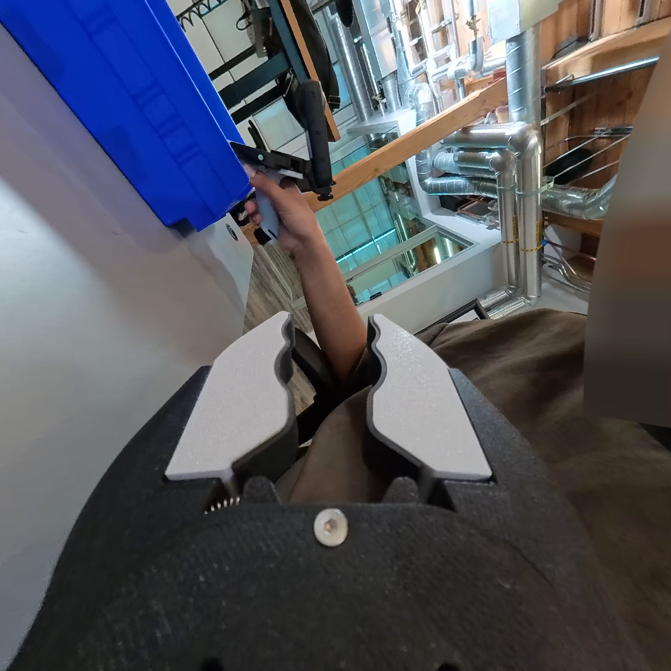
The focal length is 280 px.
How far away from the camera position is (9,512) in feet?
0.312

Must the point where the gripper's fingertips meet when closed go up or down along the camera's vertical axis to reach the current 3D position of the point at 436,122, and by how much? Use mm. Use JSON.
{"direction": "up", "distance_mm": 1875}

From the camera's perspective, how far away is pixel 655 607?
13.4cm

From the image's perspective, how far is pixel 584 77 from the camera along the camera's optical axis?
1.845 metres

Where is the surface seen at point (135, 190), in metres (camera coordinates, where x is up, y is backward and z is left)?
(0.140, -0.272, 0.193)

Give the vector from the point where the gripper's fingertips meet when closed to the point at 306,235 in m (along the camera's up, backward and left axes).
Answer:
(0.135, -0.261, 0.040)

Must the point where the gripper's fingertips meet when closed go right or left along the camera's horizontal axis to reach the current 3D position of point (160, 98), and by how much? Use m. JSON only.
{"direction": "left", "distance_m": 0.144}

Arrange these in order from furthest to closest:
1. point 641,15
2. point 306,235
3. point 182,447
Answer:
point 641,15 > point 306,235 > point 182,447

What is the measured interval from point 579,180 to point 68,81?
3626mm

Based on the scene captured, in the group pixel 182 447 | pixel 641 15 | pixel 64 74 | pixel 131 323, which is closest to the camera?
pixel 182 447

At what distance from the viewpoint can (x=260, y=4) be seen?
1.261 m

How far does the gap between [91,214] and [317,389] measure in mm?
335

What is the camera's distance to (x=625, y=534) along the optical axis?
157 mm

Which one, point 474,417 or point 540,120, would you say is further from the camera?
point 540,120

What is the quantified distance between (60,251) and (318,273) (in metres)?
0.312

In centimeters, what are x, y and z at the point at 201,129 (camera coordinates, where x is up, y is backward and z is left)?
(18.1, -24.7, 11.7)

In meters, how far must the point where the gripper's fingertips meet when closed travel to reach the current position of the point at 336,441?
0.181

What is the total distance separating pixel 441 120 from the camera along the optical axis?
8.175 ft

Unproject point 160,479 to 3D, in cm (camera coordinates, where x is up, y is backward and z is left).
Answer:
(-3.1, -6.1, 3.8)

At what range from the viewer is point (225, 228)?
48.3cm

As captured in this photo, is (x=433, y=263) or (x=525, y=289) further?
(x=433, y=263)

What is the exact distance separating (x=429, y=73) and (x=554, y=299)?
291.3cm

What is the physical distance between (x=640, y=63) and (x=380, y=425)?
9.431ft

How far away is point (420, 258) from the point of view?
4.762 metres

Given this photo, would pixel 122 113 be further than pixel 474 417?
Yes

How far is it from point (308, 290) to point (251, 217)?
13.4 cm

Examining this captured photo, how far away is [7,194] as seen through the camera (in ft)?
0.487
